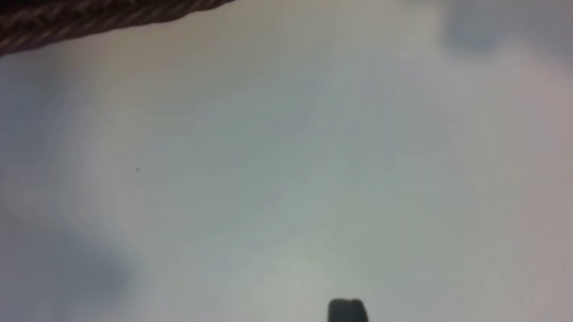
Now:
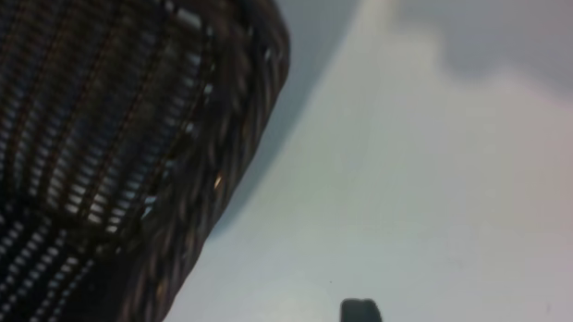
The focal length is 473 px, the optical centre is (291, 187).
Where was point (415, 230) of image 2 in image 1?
[425, 198]
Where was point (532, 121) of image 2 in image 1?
[549, 85]
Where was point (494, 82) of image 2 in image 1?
[510, 45]
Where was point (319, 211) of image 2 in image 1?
[328, 179]
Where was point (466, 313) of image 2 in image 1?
[475, 280]
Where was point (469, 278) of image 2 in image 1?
[480, 246]
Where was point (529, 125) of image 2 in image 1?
[545, 89]
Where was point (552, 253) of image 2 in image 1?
[565, 220]
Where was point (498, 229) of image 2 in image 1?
[510, 196]
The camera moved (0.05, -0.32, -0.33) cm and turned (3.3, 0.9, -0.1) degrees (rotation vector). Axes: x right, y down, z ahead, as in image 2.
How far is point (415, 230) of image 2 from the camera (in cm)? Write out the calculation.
Match in image 1: (425, 198)
Lens distortion: small
Corrected for the turn = (425, 198) rotated by (-3.3, -0.9, 0.1) degrees = (417, 225)
Disparity in y = 225 − 230 = -5 px, too small to triangulate
Estimated depth ≈ 29.8 cm
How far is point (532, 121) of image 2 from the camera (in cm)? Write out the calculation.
Match in image 1: (549, 85)
Lens distortion: small
Corrected for the turn = (549, 85) rotated by (-3.3, -0.9, 0.1) degrees = (537, 114)
Disparity in y = 114 − 121 = -7 px, too small to triangulate
Estimated depth ≈ 28.5 cm
